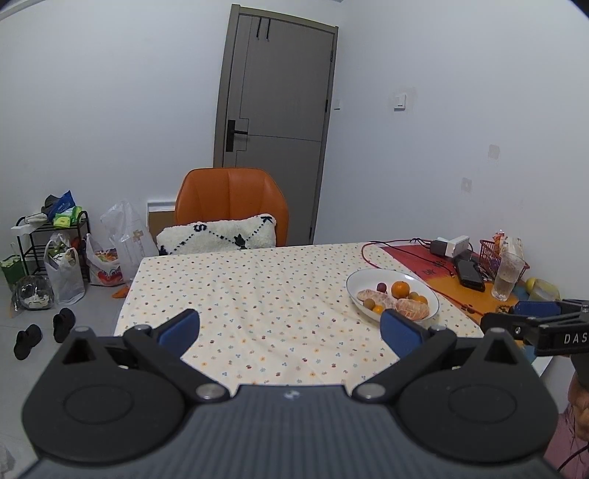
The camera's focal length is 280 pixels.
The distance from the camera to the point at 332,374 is 37.0 centimetres.
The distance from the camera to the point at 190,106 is 167.0 centimetres.
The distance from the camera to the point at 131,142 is 160.9 centimetres.
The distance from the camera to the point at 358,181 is 176.0 centimetres.
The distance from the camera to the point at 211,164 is 189.8 centimetres.
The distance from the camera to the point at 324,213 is 224.4 centimetres.
